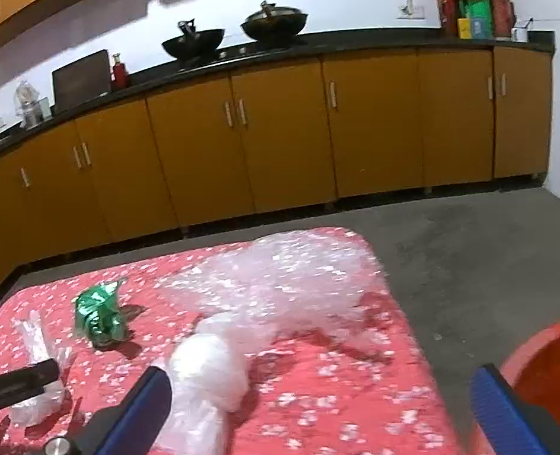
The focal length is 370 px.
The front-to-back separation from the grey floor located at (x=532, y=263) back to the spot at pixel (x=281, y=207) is 586mm.
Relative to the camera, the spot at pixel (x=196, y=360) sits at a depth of 219mm.
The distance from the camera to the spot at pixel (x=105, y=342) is 305mm.
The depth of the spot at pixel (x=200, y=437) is 187mm.
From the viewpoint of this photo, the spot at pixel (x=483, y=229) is 1284mm away.
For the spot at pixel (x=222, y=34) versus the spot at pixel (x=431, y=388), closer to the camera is the spot at pixel (x=431, y=388).
